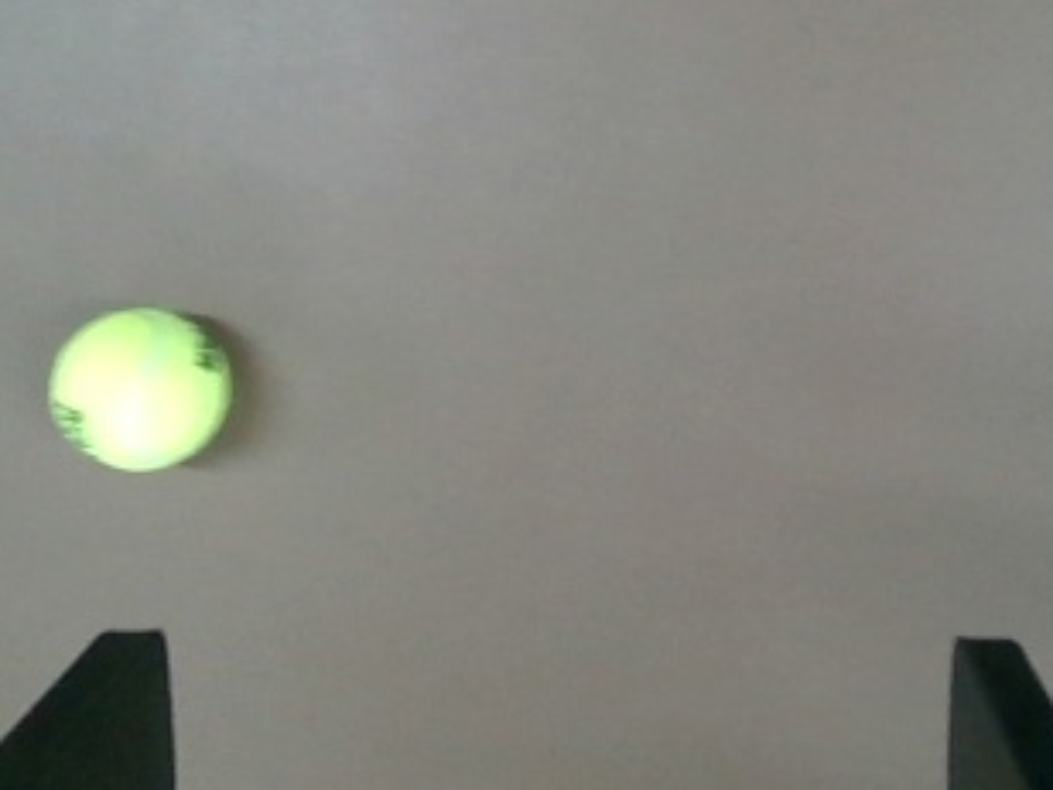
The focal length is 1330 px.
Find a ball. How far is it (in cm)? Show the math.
Pixel: (141, 377)
Opposite edges: (82, 447), (201, 328)
Apparent span = sqrt((201 - 82)^2 + (447 - 328)^2) = 168 px
Physical span: about 6.7 cm
Depth = focal length * physical span / apparent span = 1330 * 6.7 / 168 = 53.0 cm
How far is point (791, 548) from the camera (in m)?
0.59
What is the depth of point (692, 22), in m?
0.59
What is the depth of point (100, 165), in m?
0.59
